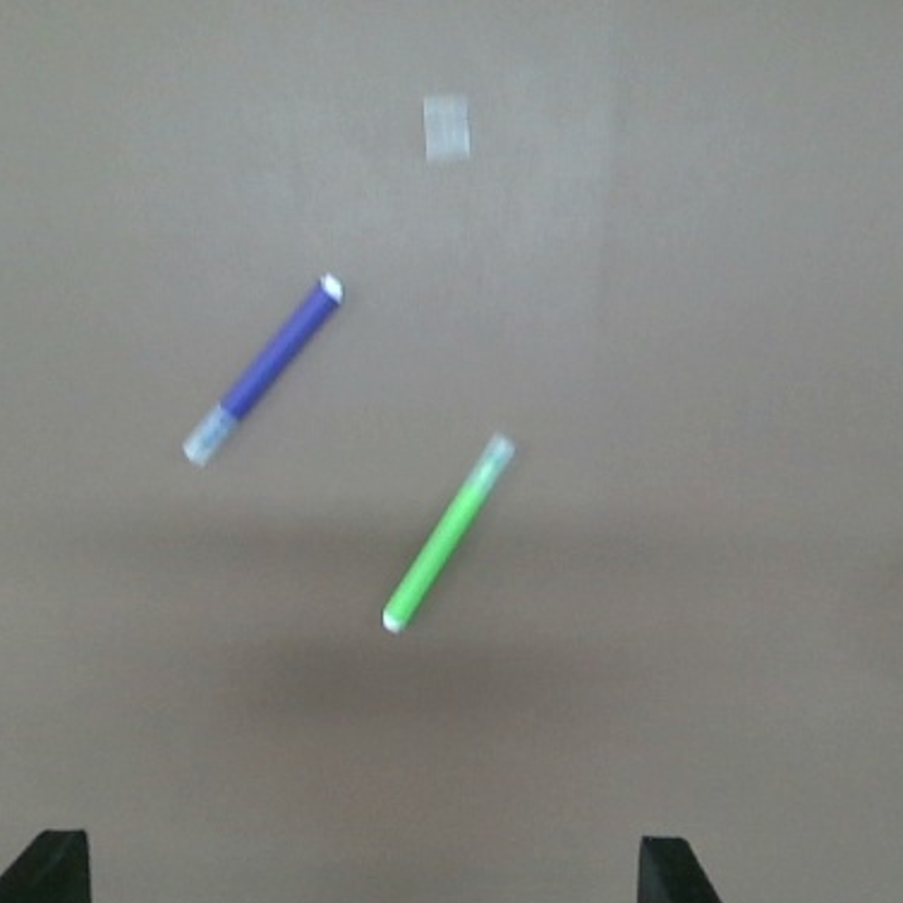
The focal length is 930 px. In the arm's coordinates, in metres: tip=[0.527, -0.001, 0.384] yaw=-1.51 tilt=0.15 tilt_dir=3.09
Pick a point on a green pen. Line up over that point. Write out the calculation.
Green pen: at (492, 465)
Spot straight below the gripper: (419, 456)
Offset right in the picture ≈ 0.042 m
Offset up in the picture ≈ -0.007 m
Picture right, in the arm's axes = (cos(yaw), sin(yaw)) = (cos(-1.51), sin(-1.51)) = (0.061, -0.998)
Picture up, in the arm's axes = (-sin(yaw), cos(yaw)) = (0.998, 0.061)
Move = offset right × picture right + offset up × picture up = 0.042 × (0.061, -0.998) + (-0.007) × (0.998, 0.061) = (-0.004, -0.042) m
Target = tip + move = (0.527, -0.001) + (-0.004, -0.042) = (0.523, -0.043) m
Distance to move = √((-0.004)² + (-0.042)²) = 0.042 m
Lined up already (within 0.02 m)? 0.042 ≥ 0.02, so no
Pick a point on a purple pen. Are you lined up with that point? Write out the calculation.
Purple pen: at (314, 310)
Spot straight below the gripper: (419, 456)
Offset right in the picture ≈ -0.058 m
Offset up in the picture ≈ 0.086 m
Picture right, in the arm's axes = (cos(yaw), sin(yaw)) = (cos(-1.51), sin(-1.51)) = (0.061, -0.998)
Picture up, in the arm's axes = (-sin(yaw), cos(yaw)) = (0.998, 0.061)
Move = offset right × picture right + offset up × picture up = -0.058 × (0.061, -0.998) + 0.086 × (0.998, 0.061) = (0.082, 0.063) m
Target = tip + move = (0.527, -0.001) + (0.082, 0.063) = (0.609, 0.062) m
Distance to move = √(0.082² + 0.063²) = 0.103 m
Lined up (within 0.02 m)? 0.103 ≥ 0.02, so no
